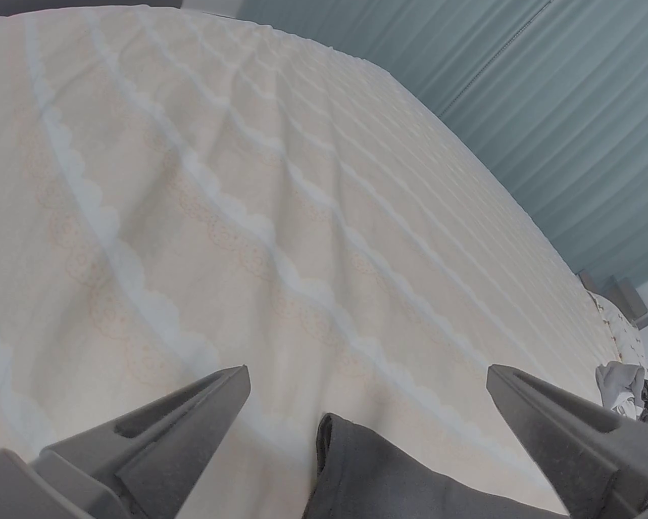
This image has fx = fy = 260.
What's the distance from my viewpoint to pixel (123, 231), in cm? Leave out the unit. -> 12.4
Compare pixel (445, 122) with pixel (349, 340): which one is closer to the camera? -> pixel (349, 340)
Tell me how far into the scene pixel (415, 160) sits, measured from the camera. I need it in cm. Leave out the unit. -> 43.0
